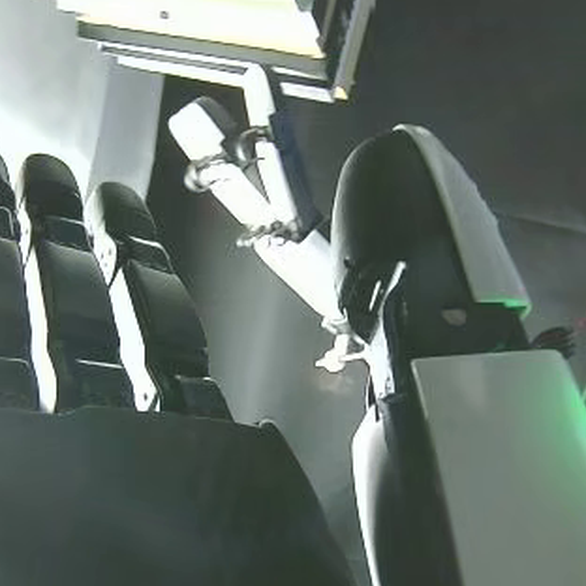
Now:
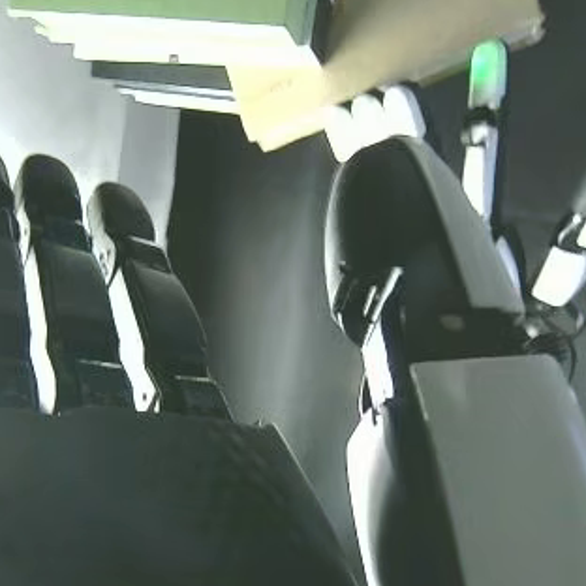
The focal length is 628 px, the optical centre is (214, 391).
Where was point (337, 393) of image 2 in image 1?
[310, 380]
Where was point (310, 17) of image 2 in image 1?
out of view
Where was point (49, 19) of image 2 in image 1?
out of view
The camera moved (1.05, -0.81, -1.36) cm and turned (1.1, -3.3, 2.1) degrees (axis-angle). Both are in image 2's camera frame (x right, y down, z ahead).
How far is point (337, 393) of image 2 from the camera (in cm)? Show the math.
Match in image 1: (310, 380)
Lens distortion: small
Without the rotation = (310, 380) rotated by (-1.1, 3.3, -2.1) degrees = (347, 388)
Parallax in x = 347 − 337 = 10 px
Pixels from centre = 347 − 214 = 133 px
Depth = (focal length × move right − pixels from centre × move ahead) ÷ parallax = (628 × 1.05 − 133 × (-1.36)) ÷ 10 = (659.4 − (-180.88)) ÷ 10 = 840.28 ÷ 10 = 84.0 cm
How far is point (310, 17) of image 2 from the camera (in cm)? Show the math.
Match in image 1: out of view, so can't triangulate
Depth by eye ≈ 34.8 cm
